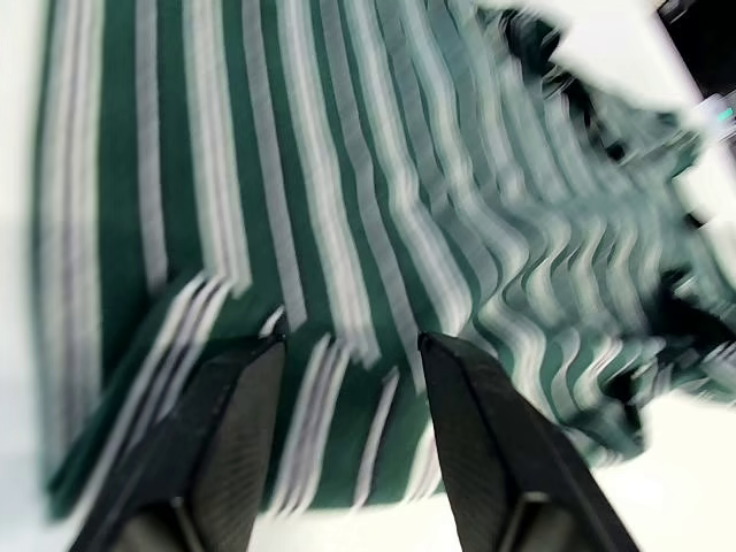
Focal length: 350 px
Is pixel [120, 267] farther from the camera than pixel [612, 107], or is it the other way around?
=> pixel [612, 107]
Give me the depth of the hem at [323, 368]. In metres, please. Leave out the unit.
=> 0.103
Tell me how far into the scene pixel [281, 193] sits, measured from the camera. In metres, please. Leave out the unit.
=> 0.125
In this image, which is closer: pixel [650, 127] or pixel [414, 102]?
=> pixel [414, 102]
In this picture, how far from the camera is pixel [211, 183] in metres? Leave out the unit.
=> 0.112
